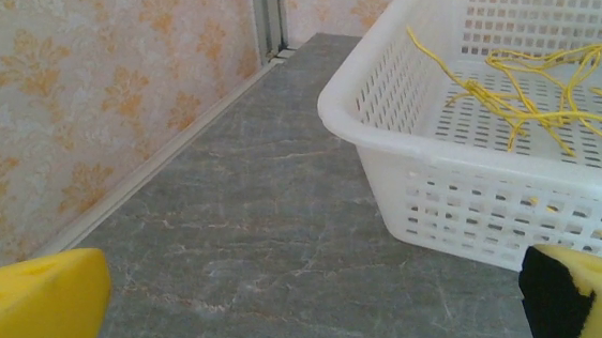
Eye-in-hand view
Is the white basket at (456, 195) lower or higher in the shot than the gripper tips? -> higher
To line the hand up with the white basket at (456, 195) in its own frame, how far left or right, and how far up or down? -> right by 69 mm / down by 49 mm
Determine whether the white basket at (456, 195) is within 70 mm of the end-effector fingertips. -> no
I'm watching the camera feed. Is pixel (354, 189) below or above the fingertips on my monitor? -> above
